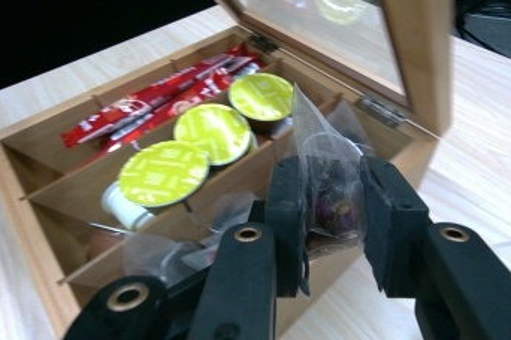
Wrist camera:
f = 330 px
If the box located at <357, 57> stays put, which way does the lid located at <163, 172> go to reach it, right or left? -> right
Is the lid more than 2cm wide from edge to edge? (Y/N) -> Y
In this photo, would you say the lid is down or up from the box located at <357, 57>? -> down
